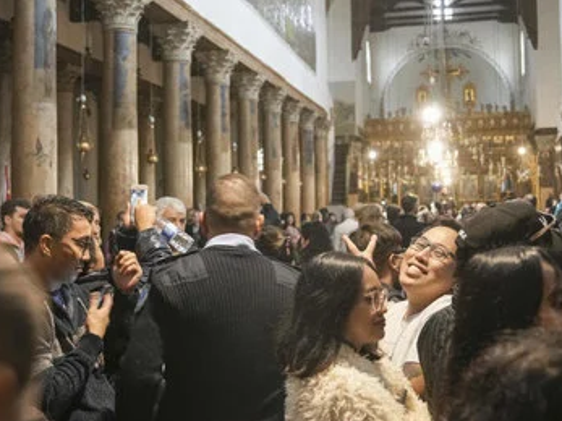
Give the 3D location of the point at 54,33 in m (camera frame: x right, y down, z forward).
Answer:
(-2.91, -2.27, 11.07)

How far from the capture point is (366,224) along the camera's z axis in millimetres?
6419

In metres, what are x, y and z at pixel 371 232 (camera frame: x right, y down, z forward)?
(0.62, 0.15, 6.05)

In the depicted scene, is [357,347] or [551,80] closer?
[357,347]

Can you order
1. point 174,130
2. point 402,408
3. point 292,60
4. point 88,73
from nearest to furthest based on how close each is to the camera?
point 402,408 → point 174,130 → point 88,73 → point 292,60

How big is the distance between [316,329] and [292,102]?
81.5 feet

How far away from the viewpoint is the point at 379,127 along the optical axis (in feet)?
116

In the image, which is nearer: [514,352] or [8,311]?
[8,311]

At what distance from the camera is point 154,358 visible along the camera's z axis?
10.6ft

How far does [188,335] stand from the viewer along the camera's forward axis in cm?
324

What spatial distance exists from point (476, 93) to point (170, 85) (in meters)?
33.8

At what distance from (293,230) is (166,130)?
4.31 metres

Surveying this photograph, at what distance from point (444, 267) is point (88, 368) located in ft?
4.78

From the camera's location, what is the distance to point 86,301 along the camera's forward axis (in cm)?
407

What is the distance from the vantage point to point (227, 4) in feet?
64.1

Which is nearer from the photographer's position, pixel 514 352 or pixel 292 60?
pixel 514 352

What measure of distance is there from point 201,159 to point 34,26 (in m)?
15.5

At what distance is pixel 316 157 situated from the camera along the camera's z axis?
32.2 m

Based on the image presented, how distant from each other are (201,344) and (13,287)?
2095 mm

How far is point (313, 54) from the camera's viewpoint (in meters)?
31.5

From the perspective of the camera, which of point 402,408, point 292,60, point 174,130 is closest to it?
point 402,408

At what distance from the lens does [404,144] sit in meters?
35.1

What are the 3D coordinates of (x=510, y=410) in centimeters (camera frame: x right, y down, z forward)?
(38, 33, 147)
